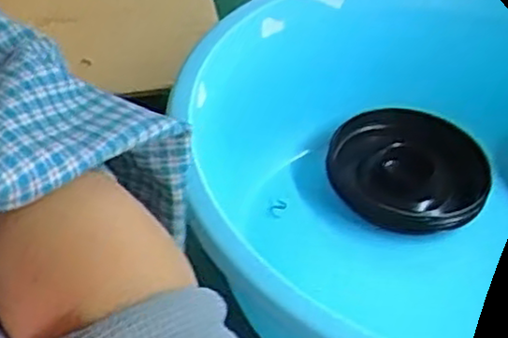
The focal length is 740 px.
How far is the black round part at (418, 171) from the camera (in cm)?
61.2
